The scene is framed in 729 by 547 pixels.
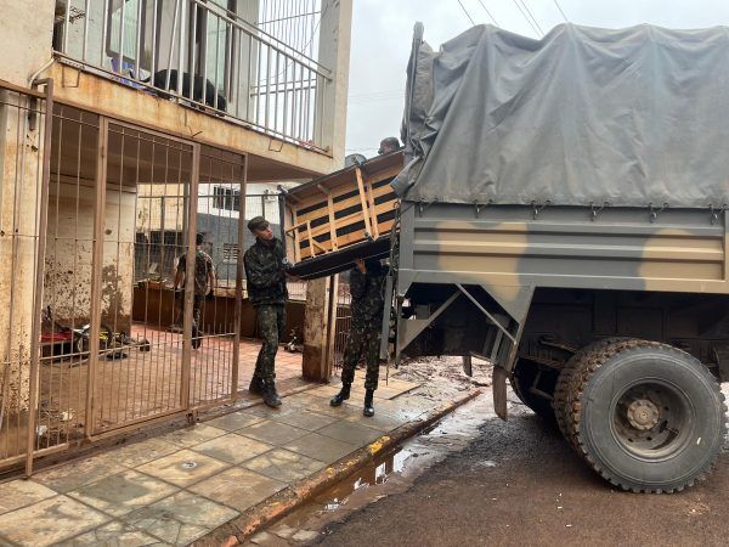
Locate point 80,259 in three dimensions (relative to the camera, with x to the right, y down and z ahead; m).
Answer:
(-3.81, -0.19, 7.46)

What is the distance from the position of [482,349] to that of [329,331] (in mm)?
2571

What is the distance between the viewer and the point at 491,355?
14.4ft

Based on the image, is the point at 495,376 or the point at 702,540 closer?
the point at 702,540

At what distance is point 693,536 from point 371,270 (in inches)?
128

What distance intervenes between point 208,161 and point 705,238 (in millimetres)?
4499

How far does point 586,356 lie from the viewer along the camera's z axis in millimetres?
4137

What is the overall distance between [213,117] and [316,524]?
3675mm

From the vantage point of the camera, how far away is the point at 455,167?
4.09 meters

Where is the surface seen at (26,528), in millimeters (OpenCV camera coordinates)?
(-1859, 1399, 3051)

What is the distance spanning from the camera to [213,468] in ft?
13.3

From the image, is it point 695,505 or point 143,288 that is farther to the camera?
point 143,288

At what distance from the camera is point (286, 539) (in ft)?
10.8

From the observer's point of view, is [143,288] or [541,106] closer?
[541,106]

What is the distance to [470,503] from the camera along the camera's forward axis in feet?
12.5

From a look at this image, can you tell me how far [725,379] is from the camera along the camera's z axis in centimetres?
453

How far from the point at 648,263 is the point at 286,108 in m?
4.31

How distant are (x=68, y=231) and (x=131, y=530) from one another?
17.4ft

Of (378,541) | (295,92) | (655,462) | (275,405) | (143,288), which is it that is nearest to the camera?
(378,541)

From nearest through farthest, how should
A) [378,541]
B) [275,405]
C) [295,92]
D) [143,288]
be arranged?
[378,541] < [275,405] < [295,92] < [143,288]

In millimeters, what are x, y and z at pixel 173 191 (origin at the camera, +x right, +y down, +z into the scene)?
(-4066, -1743, 11797)

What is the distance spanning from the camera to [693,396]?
3.94m

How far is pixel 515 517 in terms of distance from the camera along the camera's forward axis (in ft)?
11.8
